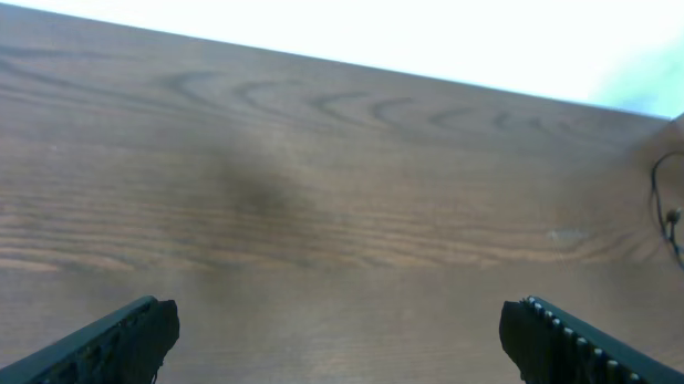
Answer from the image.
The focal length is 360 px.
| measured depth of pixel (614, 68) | 68.5 cm |
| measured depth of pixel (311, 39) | 55.1 cm |
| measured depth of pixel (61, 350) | 6.5 cm |
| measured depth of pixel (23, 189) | 35.5 cm |
